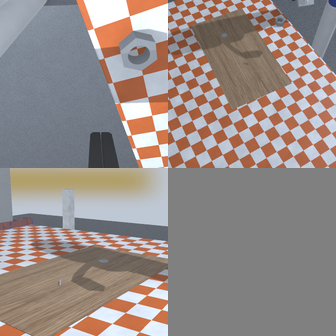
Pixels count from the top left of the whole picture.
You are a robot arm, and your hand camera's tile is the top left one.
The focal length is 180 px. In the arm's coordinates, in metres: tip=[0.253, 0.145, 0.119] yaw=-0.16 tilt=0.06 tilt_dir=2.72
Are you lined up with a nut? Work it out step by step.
Nut: pixel (141, 58)
Where the gripper would land: (99, 43)
Error right in the image ≈ 0.053 m
Error up in the image ≈ -0.013 m
Image right, in the arm's axes = (cos(yaw), sin(yaw)) = (cos(-0.16), sin(-0.16)) = (0.987, -0.159)
Image up, in the arm's axes = (-sin(yaw), cos(yaw)) = (0.159, 0.987)
Move = error right × image right + error up × image up = 0.053 × (0.987, -0.159) + (-0.013) × (0.159, 0.987) = (0.050, -0.021) m
Target = tip + move = (0.253, 0.145) + (0.050, -0.021) = (0.303, 0.124) m
Length of the move = √(0.050² + (-0.021)²) = 0.054 m
Lined up (within 0.02 m)? 0.054 ≥ 0.02, so no
